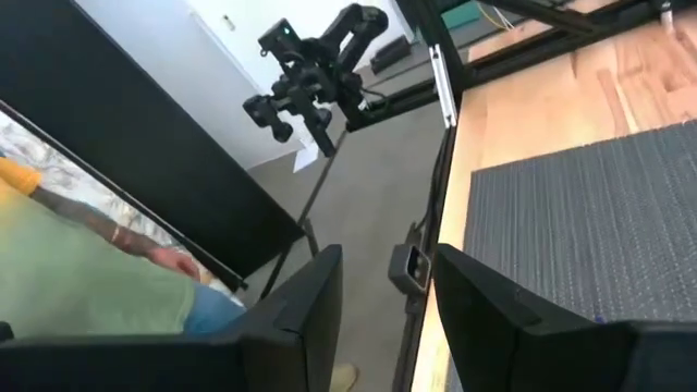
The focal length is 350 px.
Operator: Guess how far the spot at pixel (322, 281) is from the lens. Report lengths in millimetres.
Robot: ~79 millimetres
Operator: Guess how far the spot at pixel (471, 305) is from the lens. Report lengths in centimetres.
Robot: ~7.7 centimetres
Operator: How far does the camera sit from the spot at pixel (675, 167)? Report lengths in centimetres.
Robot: ~35.9 centimetres
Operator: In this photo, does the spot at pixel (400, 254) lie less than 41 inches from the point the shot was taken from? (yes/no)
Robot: yes
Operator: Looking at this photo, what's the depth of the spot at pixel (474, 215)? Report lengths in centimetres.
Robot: ~46.6 centimetres
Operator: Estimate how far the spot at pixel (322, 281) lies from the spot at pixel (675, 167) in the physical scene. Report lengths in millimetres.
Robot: ~441 millimetres
